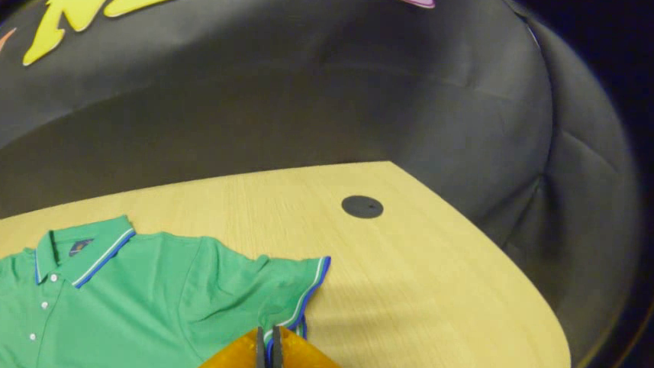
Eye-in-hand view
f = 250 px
how far away is the tabletop seen at (430, 285) from the camera in this shot
approx. 19cm

Who's farther from the camera here, the spot at (163, 114) or the spot at (387, 255)?
the spot at (163, 114)

the spot at (114, 290) further from lens than the spot at (179, 72)
no

What's the z-distance of the spot at (339, 175) from the camera?
approx. 37cm

camera to the spot at (461, 326) distance pls
approx. 15cm

Give the depth of the spot at (301, 212) relative to the camera.
approx. 28cm

